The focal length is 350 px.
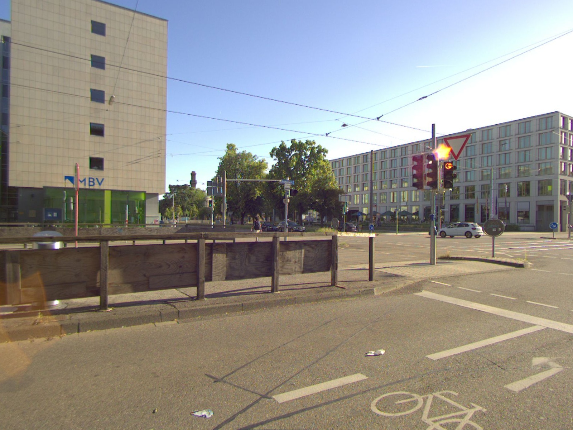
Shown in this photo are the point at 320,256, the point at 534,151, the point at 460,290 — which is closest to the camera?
the point at 320,256

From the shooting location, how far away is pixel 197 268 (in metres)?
5.65

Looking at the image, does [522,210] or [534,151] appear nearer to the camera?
[534,151]

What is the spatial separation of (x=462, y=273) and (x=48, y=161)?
36.5m

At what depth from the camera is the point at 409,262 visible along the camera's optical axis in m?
11.1

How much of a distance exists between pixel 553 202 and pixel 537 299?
8085cm

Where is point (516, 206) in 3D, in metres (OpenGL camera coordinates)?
(49.13, 1.72, -77.39)

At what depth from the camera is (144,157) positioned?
37.6 metres

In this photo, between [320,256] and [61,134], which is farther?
[61,134]

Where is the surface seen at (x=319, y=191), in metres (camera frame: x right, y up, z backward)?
(5.57, 3.80, -61.22)

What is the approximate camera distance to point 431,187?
37.2 feet

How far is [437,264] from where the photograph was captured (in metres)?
10.9

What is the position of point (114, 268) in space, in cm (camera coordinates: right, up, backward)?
(-252, -76, -506)

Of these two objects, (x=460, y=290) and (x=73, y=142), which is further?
(x=73, y=142)

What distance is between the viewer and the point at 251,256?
247 inches

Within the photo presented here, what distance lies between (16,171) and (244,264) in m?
35.3

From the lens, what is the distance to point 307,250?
6999 mm

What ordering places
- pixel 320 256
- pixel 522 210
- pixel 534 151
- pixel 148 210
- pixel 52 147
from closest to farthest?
pixel 320 256 → pixel 52 147 → pixel 148 210 → pixel 534 151 → pixel 522 210

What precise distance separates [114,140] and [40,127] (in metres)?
6.41

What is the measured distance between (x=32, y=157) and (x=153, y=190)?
441 inches

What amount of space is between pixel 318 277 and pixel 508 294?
383 cm

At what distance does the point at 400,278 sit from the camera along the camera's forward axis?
27.0ft

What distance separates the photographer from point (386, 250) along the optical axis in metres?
16.5
